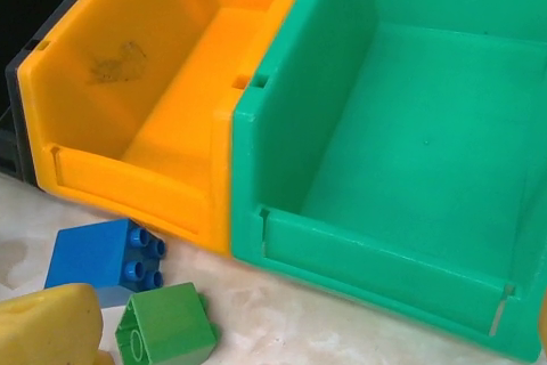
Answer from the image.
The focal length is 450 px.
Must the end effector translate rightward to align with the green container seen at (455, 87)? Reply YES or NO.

YES.

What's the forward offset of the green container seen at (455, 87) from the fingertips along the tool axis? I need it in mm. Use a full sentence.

In the pointing direction, the distance still to close between the jaws and the green container seen at (455, 87) is 164mm.

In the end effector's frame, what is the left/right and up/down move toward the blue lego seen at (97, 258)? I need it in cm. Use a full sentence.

The in-plane displacement from the gripper axis to the blue lego seen at (97, 258) amounts to 10.1cm to the left and 6.6cm down.

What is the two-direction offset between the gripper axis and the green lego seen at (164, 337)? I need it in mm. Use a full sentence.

To line the gripper up with the green lego seen at (164, 337) in its own frame, it should move 63mm to the left and 81mm down.

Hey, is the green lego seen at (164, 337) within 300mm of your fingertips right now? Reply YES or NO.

YES.

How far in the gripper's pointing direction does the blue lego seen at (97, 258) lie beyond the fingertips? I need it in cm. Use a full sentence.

The remaining forward travel before the fingers are even with the blue lego seen at (97, 258) is 9.1cm.

